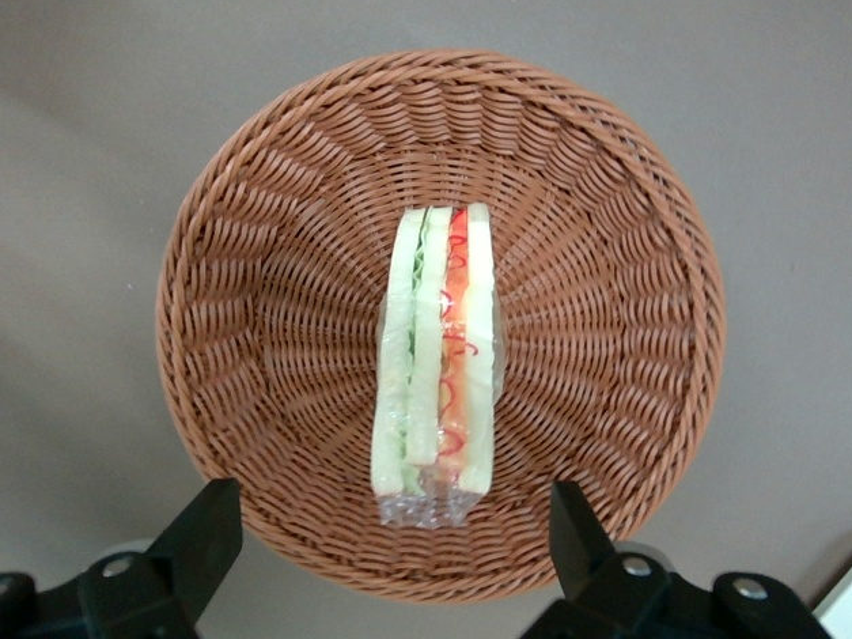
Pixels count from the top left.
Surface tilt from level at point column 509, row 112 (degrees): 62
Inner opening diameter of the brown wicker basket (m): 0.272
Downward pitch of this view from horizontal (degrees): 79
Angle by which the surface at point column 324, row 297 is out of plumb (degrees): 87
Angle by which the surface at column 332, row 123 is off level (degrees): 63
